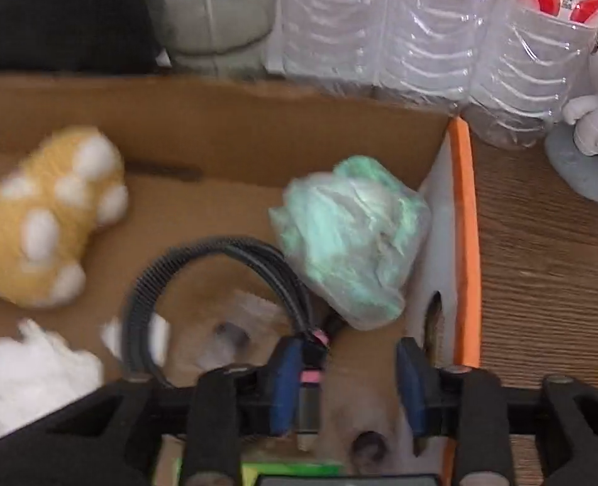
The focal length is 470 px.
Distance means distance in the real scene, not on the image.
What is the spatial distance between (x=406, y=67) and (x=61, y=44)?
20.1cm

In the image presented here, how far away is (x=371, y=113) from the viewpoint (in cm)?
20.6

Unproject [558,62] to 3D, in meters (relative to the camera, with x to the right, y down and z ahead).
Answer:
(0.144, -0.103, 0.220)

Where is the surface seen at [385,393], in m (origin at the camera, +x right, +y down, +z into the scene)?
(0.037, 0.067, 0.197)

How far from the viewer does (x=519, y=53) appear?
225mm

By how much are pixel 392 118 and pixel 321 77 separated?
0.084m

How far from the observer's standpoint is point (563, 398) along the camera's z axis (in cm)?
7.4

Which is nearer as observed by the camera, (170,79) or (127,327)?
(127,327)

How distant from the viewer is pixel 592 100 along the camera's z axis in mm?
241

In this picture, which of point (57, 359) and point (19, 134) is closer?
point (57, 359)

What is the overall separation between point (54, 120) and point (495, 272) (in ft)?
0.883

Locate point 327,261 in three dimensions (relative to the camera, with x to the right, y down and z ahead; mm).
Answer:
(11, 7, 177)

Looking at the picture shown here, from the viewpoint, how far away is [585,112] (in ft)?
0.824

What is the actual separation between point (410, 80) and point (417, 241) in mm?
113

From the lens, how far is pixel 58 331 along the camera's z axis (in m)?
0.214

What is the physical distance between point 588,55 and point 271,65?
19.3cm

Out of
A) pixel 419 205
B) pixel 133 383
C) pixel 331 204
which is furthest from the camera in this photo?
pixel 419 205

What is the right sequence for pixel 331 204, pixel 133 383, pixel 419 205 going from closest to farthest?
pixel 133 383
pixel 331 204
pixel 419 205

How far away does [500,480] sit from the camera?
0.180 feet

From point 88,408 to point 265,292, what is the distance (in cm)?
15.1

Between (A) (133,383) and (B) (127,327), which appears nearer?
(A) (133,383)

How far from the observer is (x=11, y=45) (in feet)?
0.722

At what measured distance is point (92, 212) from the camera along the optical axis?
0.720 ft
